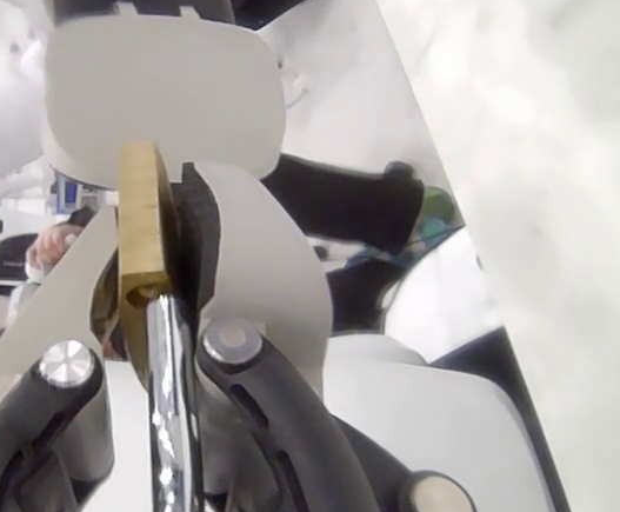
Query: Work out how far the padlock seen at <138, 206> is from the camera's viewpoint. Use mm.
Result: Somewhere near 100mm.
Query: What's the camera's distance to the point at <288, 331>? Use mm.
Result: Depth: 101mm.
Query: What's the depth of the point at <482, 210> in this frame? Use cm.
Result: About 30cm.
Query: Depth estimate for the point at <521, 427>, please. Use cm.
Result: It's roughly 42cm from the lens.
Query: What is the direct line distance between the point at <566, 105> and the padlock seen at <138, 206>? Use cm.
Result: About 21cm, straight-line.
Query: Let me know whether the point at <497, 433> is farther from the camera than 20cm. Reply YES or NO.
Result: YES
